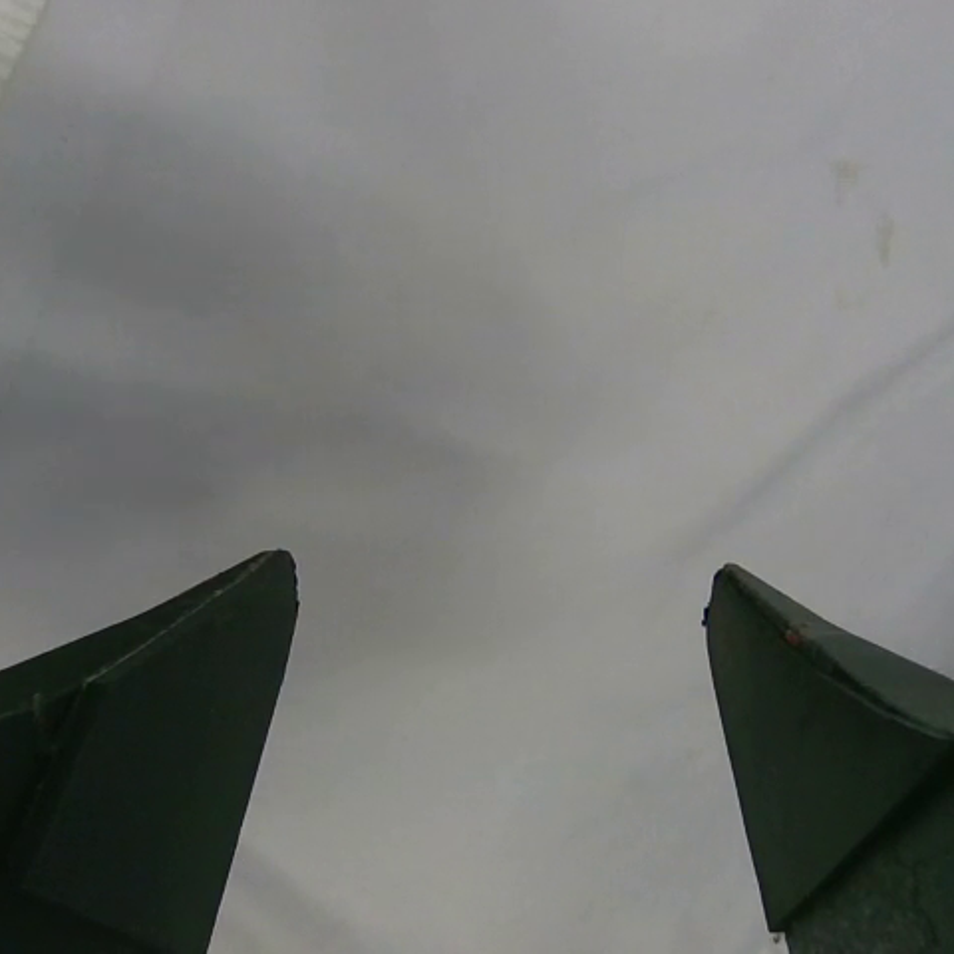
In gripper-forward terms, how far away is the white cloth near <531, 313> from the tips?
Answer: 9 cm.
